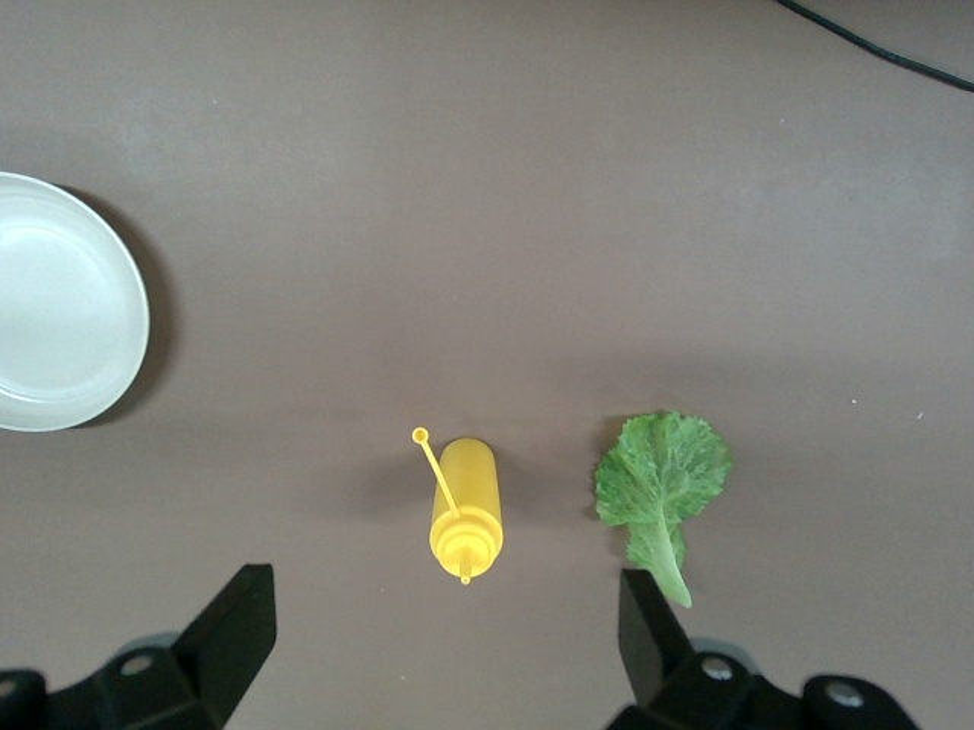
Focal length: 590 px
<question>If the robot pushed the green lettuce leaf sideways toward the yellow squeeze bottle located at (464,531), would it push to the left or right, as seen by the camera?</question>
<answer>left</answer>
<question>In a left-right mirrored copy of the photo, which side of the green lettuce leaf is the yellow squeeze bottle located at (464,531) on, right or left?</question>
<answer>right</answer>
